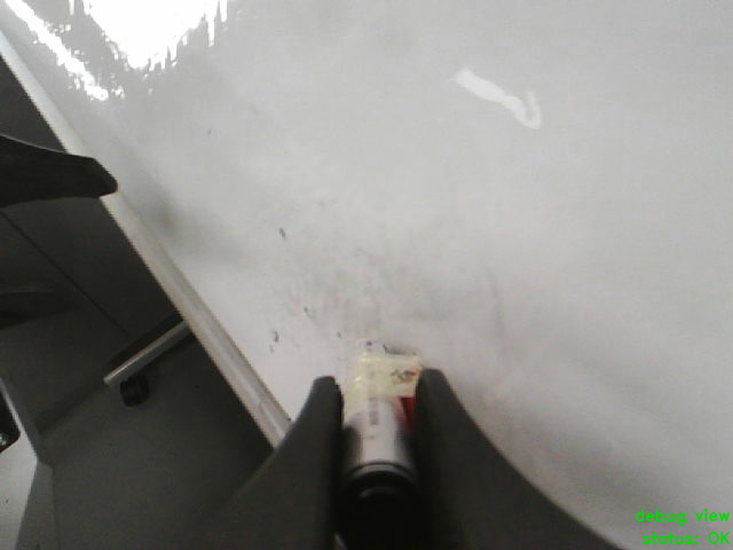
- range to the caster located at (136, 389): 132.7 centimetres
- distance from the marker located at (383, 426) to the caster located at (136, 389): 137.8 centimetres
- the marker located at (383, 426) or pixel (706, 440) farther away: Pixel (706, 440)
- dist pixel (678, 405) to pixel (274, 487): 14.8 centimetres
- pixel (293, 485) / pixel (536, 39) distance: 17.7 centimetres
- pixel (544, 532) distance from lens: 6.1 centimetres
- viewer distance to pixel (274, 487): 7.4 centimetres
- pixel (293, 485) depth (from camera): 7.4 centimetres
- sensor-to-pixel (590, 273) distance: 19.0 centimetres
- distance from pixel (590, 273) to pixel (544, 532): 14.2 centimetres
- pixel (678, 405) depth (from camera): 17.5 centimetres
